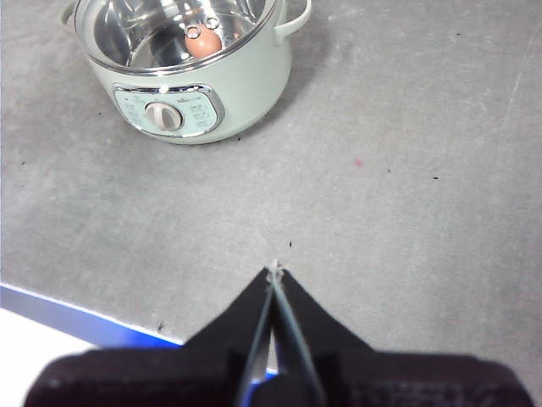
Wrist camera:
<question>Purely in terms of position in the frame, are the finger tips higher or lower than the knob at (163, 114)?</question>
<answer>lower</answer>
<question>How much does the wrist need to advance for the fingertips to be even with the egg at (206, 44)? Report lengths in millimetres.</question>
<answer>around 419 mm</answer>
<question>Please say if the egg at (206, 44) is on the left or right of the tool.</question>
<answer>left</answer>
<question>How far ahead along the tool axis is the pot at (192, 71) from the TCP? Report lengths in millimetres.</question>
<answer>around 294 mm</answer>
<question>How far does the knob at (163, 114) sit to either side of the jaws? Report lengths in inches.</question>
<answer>left: 4.8 in</answer>
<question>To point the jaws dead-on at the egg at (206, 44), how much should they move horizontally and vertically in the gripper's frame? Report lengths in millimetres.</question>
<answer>left: 90 mm, then up: 83 mm</answer>
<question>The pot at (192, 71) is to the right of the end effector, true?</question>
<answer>no</answer>
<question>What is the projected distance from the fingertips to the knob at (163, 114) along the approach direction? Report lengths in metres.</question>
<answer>around 0.310 m</answer>
